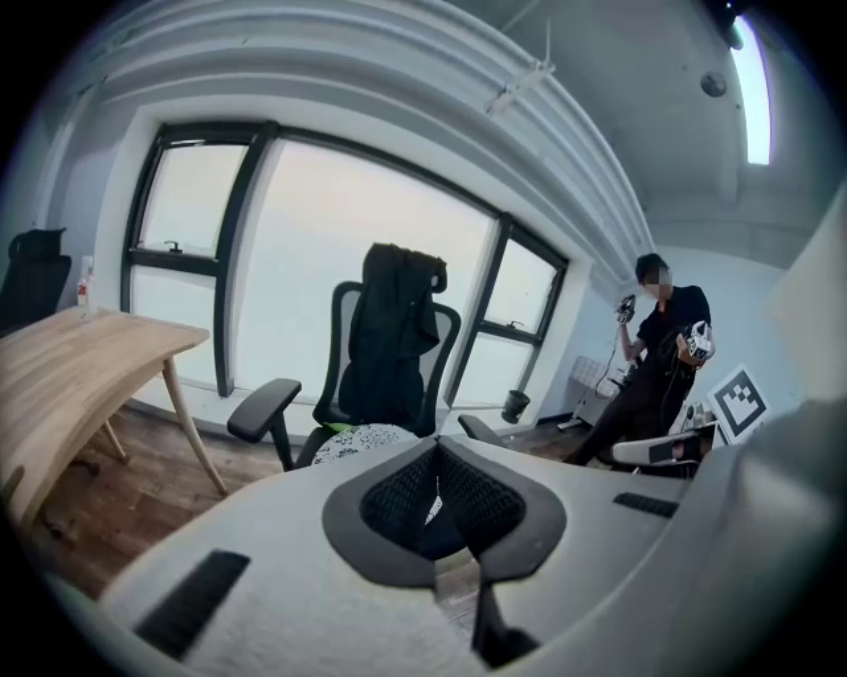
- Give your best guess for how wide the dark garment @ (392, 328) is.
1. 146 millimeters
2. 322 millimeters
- 2
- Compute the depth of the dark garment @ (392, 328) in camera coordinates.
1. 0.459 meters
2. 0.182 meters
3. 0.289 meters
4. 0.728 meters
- 4
